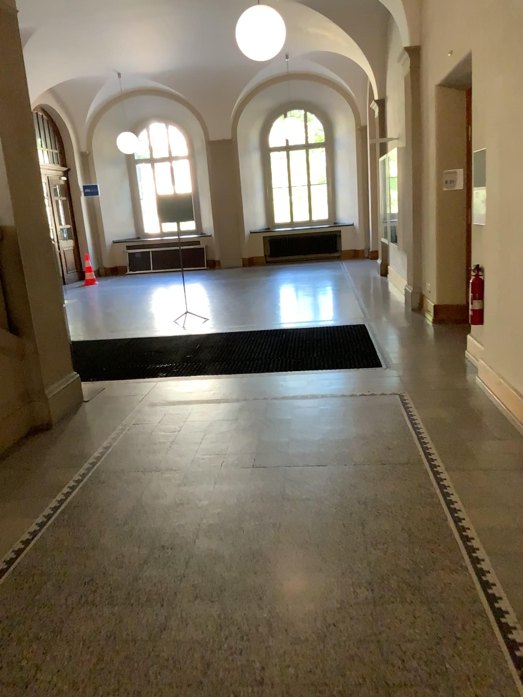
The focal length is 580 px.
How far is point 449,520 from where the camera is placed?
275 cm

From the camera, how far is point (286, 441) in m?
3.82

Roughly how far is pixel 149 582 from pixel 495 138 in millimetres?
3476

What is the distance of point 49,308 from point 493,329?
3387 mm

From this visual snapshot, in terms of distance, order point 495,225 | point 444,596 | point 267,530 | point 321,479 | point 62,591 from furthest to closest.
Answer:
point 495,225, point 321,479, point 267,530, point 62,591, point 444,596

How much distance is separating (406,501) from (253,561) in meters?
0.88

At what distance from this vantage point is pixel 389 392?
4.62 meters

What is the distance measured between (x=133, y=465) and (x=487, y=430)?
7.49ft

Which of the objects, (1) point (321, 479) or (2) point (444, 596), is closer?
(2) point (444, 596)

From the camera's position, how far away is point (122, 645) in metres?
2.11

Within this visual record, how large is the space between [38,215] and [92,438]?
1.70m

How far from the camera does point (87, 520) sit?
9.82 ft

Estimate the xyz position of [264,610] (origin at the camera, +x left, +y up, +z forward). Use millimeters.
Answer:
(-15, -1042, 2244)

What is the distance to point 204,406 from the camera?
4598mm

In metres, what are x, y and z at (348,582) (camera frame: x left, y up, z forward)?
(-0.36, -0.99, 2.36)

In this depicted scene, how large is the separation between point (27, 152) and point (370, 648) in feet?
12.8

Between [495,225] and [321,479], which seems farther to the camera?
[495,225]

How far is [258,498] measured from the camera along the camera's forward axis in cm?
310

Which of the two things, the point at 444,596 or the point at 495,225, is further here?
the point at 495,225

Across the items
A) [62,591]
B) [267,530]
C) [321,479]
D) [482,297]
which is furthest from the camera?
[482,297]

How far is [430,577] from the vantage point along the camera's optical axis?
2352 mm

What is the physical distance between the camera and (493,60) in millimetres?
3820

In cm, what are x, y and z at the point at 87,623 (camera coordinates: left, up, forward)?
(67, -109, 224)
